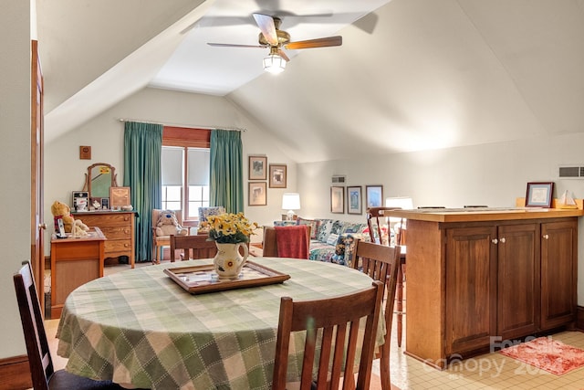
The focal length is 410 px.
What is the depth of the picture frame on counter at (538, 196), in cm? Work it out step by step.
Opposite edges: (525, 194), (553, 194)
Physical size ≈ 26.5 cm
Size in pixels = 553 − 525 = 28 px
Depth = focal length × physical size / size in pixels = 410 × 26.5 / 28 = 388.0 cm
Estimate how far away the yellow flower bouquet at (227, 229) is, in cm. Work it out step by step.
Opposite edges: (203, 226), (257, 225)
Physical size ≈ 25.2 cm
Size in pixels = √((257 − 203)² + (226 − 225)²) = 54 px
Depth = focal length × physical size / size in pixels = 410 × 25.2 / 54 = 191.3 cm
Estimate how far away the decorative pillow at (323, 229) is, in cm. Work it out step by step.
Opposite edges: (326, 219), (322, 242)
Physical size ≈ 39.6 cm
Size in pixels = √((326 − 322)² + (242 − 219)²) = 23 px
Depth = focal length × physical size / size in pixels = 410 × 39.6 / 23 = 705.9 cm
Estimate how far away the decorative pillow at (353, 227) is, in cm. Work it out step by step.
Opposite edges: (342, 227), (366, 227)
Physical size ≈ 37.3 cm
Size in pixels = 366 − 342 = 24 px
Depth = focal length × physical size / size in pixels = 410 × 37.3 / 24 = 637.2 cm
